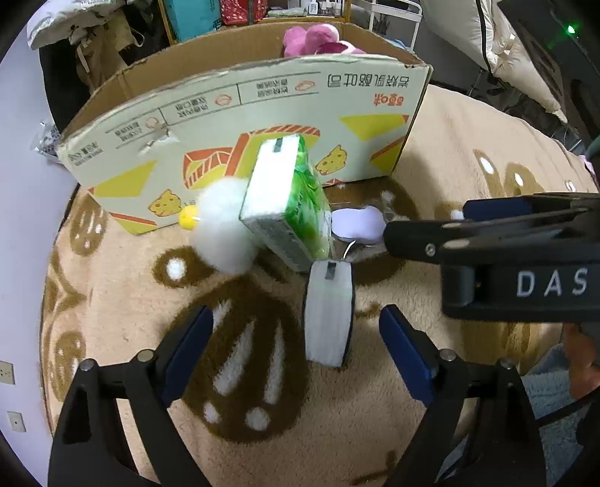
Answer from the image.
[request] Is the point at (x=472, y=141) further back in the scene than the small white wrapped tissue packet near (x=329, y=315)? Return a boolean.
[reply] True
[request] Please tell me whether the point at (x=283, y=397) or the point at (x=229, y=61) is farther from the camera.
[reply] The point at (x=229, y=61)
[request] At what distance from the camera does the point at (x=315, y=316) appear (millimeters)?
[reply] ~95 mm
